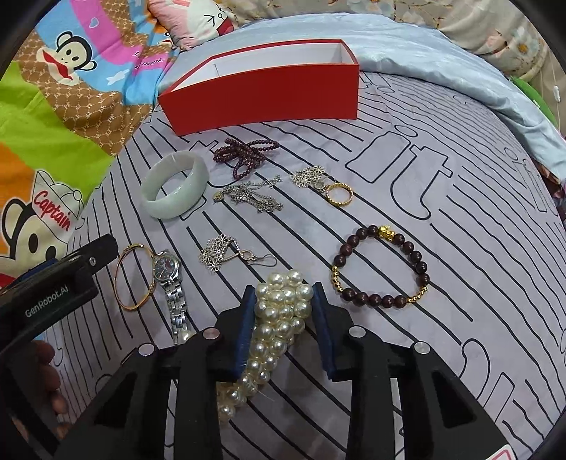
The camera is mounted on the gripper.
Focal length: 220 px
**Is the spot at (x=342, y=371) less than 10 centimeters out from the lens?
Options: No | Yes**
Yes

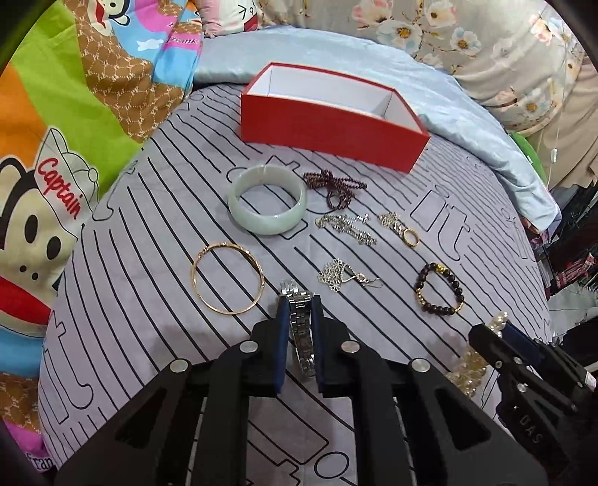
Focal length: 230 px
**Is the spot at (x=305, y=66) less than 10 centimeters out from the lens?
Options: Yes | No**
No

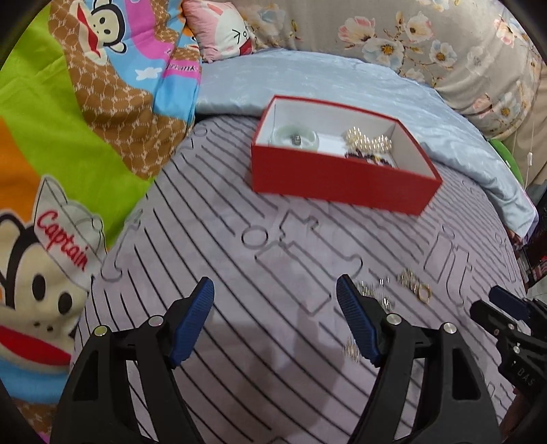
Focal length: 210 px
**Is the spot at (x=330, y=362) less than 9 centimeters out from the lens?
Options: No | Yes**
No

